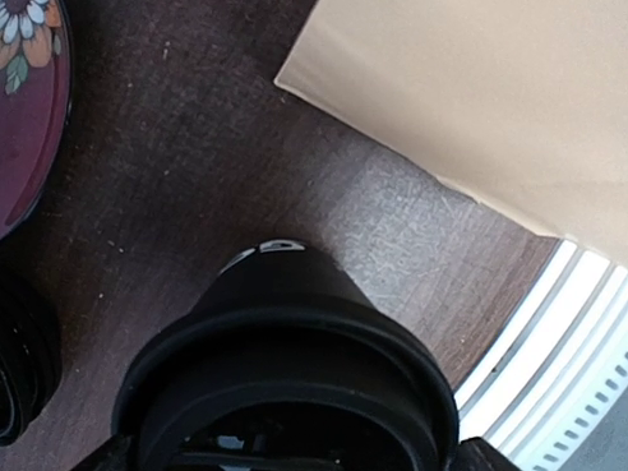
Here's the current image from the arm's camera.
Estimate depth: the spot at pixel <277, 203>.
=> The depth is 19.0 cm.
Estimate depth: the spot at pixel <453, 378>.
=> The depth is 21.9 cm.
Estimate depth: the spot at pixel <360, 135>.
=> The depth is 18.5 cm.
